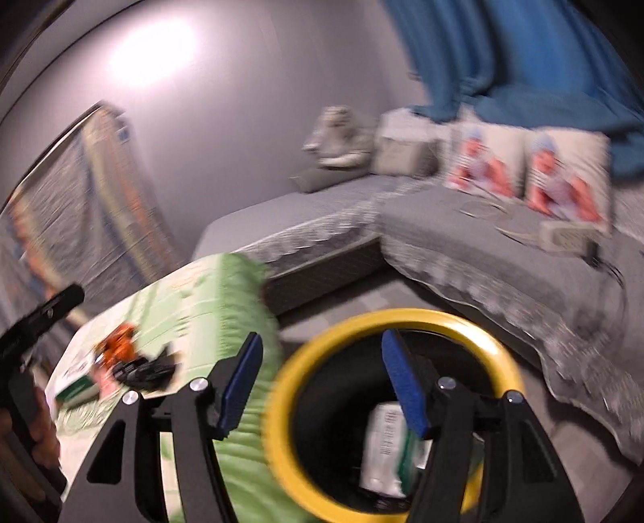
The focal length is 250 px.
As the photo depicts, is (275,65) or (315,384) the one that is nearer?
(315,384)

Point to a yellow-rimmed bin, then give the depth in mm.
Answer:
(392, 322), 312 mm

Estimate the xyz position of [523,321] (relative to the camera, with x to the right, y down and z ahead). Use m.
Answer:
(0.543, 0.127, 0.494)

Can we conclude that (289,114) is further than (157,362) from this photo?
Yes

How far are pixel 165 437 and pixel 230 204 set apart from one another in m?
1.884

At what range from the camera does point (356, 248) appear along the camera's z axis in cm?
116.3

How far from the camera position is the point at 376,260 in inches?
49.62

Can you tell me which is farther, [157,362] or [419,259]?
[419,259]

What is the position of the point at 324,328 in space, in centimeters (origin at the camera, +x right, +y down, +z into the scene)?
(0.9, 25.2, 113.7)

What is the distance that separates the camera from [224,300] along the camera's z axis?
1.481ft

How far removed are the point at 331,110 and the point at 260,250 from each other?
1.217 m

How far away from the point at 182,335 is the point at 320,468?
0.294 meters

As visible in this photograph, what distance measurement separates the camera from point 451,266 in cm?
74.7

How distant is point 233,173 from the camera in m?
1.737

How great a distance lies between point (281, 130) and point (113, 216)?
1.394 metres

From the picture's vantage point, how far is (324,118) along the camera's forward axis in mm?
1543

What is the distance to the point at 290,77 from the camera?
1.539m

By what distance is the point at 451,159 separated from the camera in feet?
3.930
